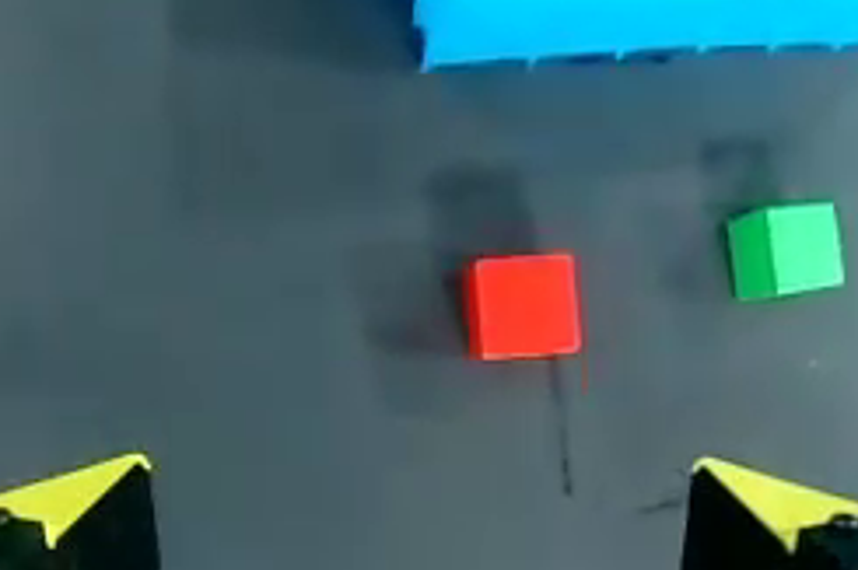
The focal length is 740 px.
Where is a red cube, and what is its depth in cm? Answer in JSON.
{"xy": [527, 302], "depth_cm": 21.5}
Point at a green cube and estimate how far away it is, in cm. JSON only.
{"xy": [782, 253], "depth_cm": 22.2}
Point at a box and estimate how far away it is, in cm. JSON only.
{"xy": [681, 5], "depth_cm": 20.7}
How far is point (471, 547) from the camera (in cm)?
22.3
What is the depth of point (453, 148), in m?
0.250
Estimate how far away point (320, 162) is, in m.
0.246
